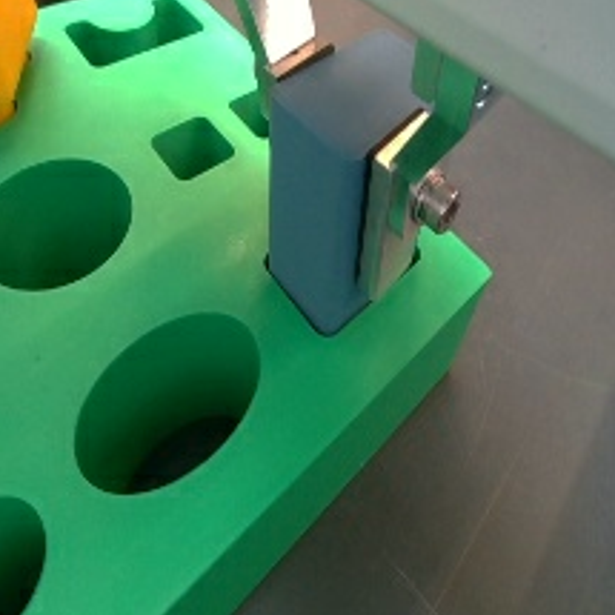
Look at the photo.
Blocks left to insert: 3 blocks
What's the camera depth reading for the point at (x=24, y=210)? 17.9 centimetres or so.
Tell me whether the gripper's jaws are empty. No, they're not
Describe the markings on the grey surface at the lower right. Thin, faint scratches
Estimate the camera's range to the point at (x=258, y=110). Looks like 22.9 centimetres.
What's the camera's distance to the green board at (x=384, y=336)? The green board at (x=384, y=336) sits about 15.2 centimetres away.
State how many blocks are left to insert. There are 3 blocks left to insert.
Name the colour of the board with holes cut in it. The board is green.
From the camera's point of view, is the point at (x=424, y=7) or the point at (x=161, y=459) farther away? The point at (x=161, y=459) lies farther out.
